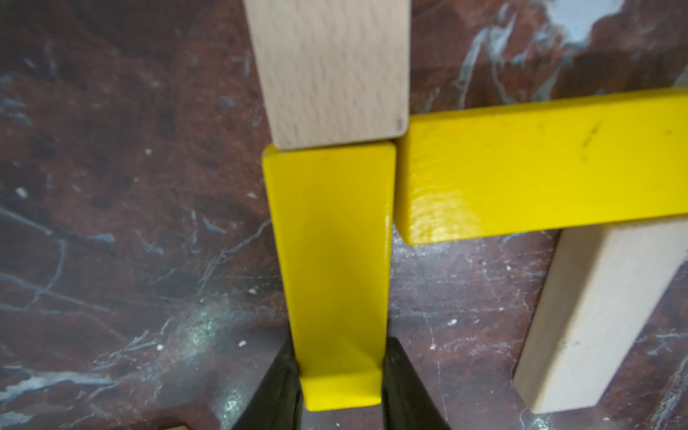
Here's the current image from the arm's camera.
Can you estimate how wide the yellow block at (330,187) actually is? ~29 mm.
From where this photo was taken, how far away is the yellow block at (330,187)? ~55 mm.
